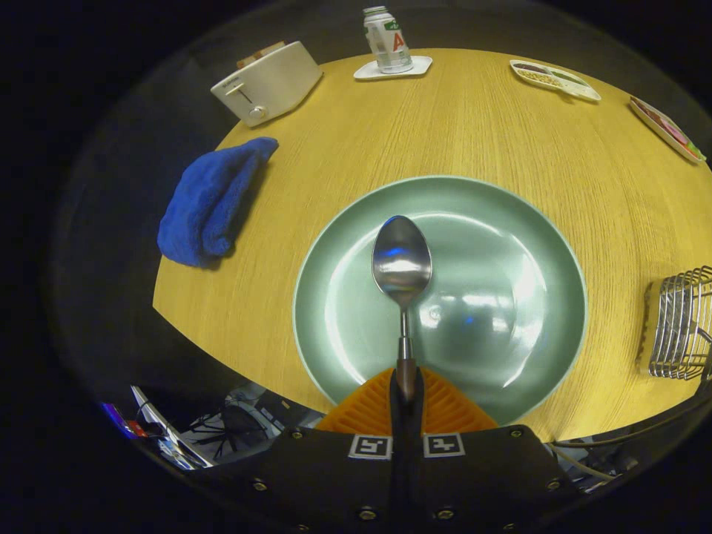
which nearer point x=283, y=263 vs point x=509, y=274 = Point x=509, y=274
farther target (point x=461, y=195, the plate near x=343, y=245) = The plate near x=343, y=245
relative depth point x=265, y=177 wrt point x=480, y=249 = 0.13 m
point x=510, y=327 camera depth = 0.14 m
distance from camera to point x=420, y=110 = 0.23 m
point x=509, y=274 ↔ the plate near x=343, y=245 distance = 0.13 m
